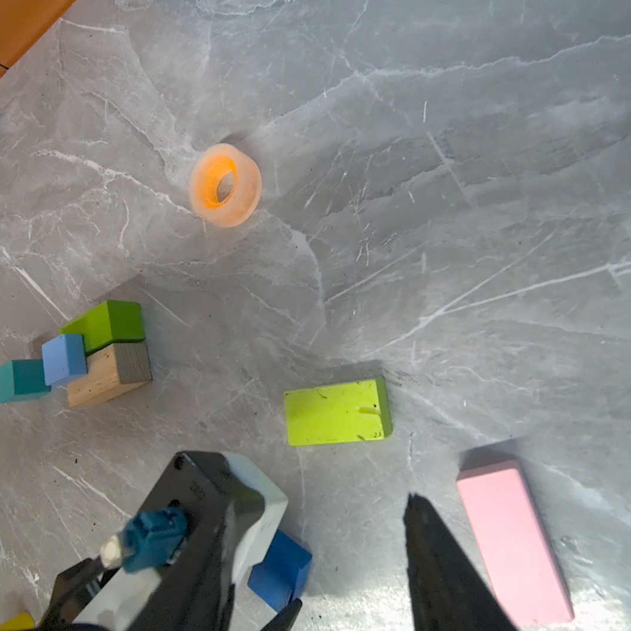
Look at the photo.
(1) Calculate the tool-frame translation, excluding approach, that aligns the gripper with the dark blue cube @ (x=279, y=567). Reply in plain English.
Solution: Adjust 2.2 cm to the left and 15.2 cm down.
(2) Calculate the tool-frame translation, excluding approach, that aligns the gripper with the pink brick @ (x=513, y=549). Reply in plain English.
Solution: Adjust 8.9 cm to the right and 9.2 cm down.
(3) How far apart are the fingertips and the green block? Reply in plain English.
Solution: Distance is 25.9 cm.
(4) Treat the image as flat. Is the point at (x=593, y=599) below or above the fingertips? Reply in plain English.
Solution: In the image, the point at (x=593, y=599) is below the fingertips.
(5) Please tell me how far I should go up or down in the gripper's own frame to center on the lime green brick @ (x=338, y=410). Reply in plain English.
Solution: The up/down offset of the lime green brick @ (x=338, y=410) from the tool axis, in the end effector's frame, is 7.0 cm down.
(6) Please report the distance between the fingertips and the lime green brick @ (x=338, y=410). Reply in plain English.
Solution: Distance is 13.2 cm.
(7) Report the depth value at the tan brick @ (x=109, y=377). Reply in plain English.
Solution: Its depth is about 29.0 cm.
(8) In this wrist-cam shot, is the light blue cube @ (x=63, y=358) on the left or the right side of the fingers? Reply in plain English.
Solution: Hmm, left.
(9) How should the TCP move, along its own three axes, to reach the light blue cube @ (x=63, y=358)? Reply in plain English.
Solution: The hand-frame displacement from the fingertips to the light blue cube @ (x=63, y=358) is 18.5 cm to the left, 8.5 cm down and 18.0 cm forward.
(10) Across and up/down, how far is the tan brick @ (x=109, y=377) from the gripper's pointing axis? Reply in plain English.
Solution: The in-plane displacement from the gripper axis to the tan brick @ (x=109, y=377) amounts to 15.1 cm to the left and 9.5 cm down.
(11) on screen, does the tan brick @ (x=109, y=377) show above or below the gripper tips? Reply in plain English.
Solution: In the photo, the tan brick @ (x=109, y=377) is above the gripper tips.
